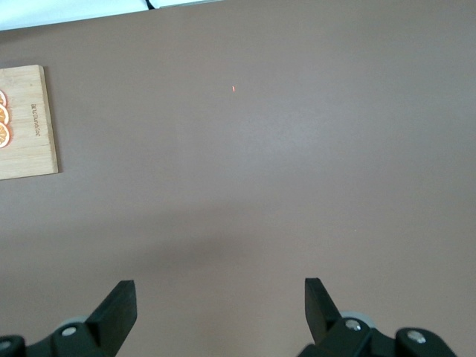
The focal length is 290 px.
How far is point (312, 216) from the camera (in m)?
0.641
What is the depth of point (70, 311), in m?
0.668
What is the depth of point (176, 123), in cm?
63.6
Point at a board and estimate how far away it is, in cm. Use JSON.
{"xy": [27, 141], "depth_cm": 62.5}
